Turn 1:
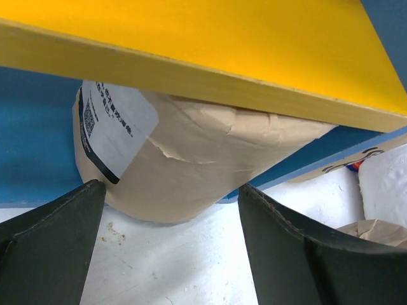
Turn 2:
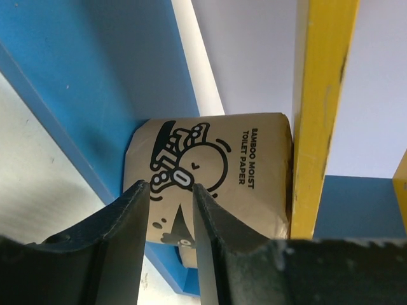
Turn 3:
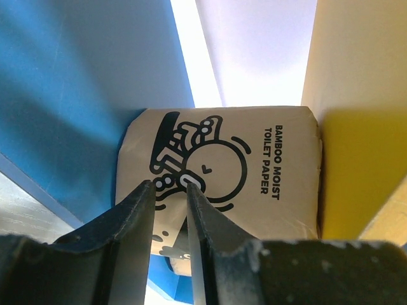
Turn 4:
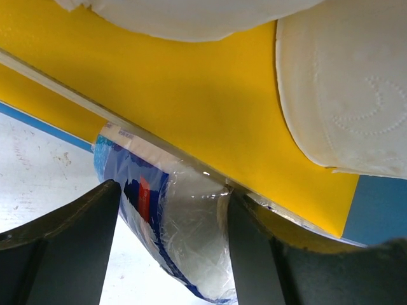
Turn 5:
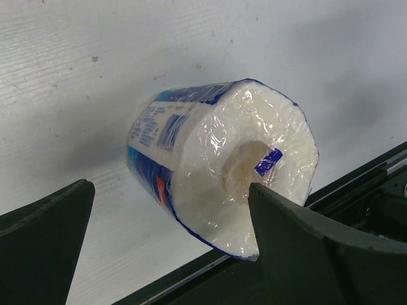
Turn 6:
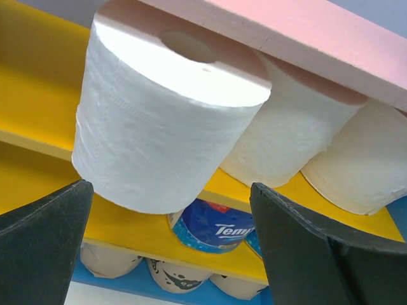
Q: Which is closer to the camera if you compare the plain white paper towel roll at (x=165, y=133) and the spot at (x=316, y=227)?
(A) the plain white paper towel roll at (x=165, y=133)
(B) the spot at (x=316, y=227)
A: (B) the spot at (x=316, y=227)
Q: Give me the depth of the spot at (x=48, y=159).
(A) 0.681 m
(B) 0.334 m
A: (B) 0.334 m
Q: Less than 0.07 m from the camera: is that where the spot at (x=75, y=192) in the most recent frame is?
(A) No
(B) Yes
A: (A) No
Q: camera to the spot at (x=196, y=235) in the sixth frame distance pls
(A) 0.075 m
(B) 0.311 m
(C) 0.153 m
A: (B) 0.311 m
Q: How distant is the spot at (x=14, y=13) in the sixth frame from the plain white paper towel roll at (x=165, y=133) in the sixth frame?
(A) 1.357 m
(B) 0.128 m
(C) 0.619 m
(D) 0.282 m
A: (D) 0.282 m
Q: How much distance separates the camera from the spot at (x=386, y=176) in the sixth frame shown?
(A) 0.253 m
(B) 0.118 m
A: (A) 0.253 m
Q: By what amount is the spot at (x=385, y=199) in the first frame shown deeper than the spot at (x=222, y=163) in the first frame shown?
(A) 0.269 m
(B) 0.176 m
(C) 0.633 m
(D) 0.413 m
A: (B) 0.176 m
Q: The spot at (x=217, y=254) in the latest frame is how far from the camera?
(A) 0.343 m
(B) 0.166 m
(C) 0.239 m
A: (A) 0.343 m
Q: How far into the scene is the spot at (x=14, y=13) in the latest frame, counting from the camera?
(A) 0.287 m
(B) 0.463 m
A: (A) 0.287 m
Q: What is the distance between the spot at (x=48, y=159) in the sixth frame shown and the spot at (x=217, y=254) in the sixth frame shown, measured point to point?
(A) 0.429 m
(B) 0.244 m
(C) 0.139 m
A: (B) 0.244 m
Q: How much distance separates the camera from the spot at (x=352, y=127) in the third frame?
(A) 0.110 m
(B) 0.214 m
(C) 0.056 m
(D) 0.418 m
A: (A) 0.110 m
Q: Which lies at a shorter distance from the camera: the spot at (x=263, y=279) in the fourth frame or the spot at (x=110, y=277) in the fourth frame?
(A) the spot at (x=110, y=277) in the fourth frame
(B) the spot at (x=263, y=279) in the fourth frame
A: (B) the spot at (x=263, y=279) in the fourth frame
